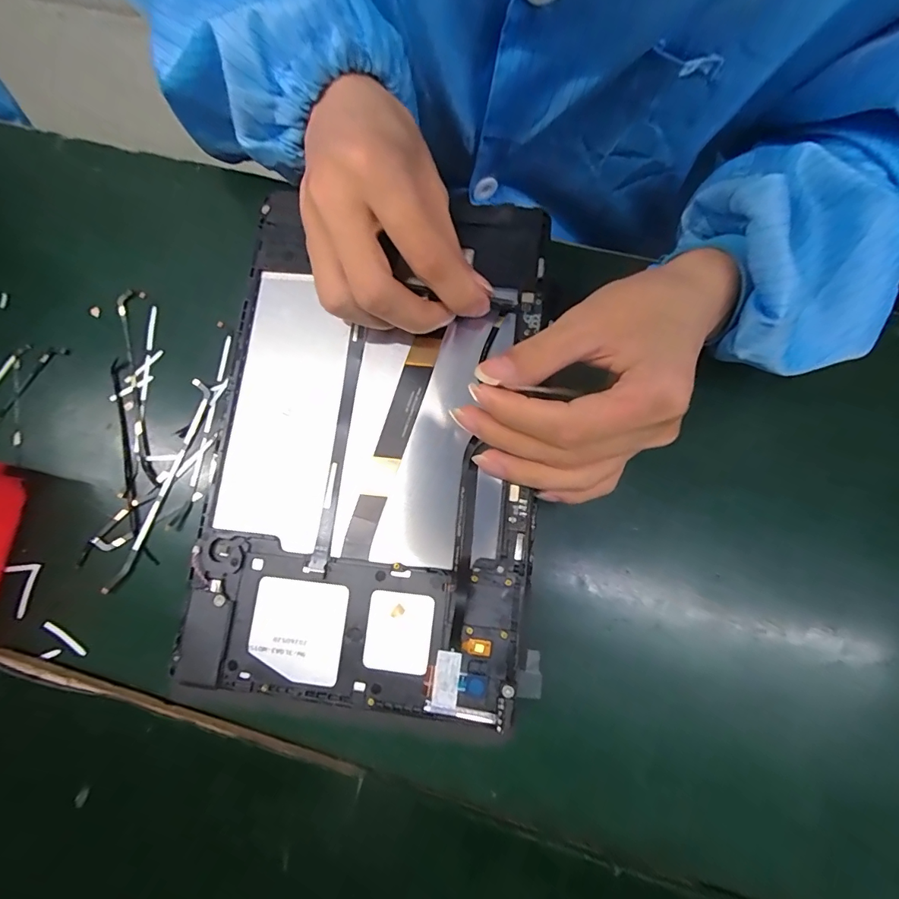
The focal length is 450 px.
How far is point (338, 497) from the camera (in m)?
0.204
